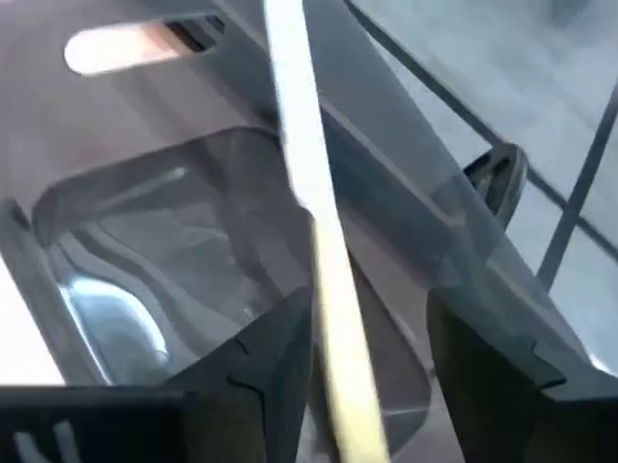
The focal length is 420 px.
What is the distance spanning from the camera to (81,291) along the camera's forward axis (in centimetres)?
16.9

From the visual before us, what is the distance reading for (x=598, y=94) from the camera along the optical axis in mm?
2061

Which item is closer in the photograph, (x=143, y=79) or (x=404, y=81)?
(x=143, y=79)

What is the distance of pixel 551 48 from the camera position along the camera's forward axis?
2085mm

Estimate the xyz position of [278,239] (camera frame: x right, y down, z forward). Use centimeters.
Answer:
(-1.4, 0.4, 20.6)

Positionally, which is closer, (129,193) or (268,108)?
(129,193)

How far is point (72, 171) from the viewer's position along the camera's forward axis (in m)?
0.186

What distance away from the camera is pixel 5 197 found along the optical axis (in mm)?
174

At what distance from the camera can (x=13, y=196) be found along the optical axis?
175mm

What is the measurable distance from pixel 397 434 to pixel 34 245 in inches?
6.73

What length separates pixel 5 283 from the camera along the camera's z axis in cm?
16.2

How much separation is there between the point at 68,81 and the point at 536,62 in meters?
2.285

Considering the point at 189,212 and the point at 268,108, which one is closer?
the point at 189,212

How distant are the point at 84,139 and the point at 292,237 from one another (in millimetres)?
104

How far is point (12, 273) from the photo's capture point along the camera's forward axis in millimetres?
164

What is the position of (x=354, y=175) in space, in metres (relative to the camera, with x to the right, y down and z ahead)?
(0.024, -0.028, 0.212)

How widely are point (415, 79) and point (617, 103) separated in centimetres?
132.4

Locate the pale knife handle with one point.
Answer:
[328, 296]
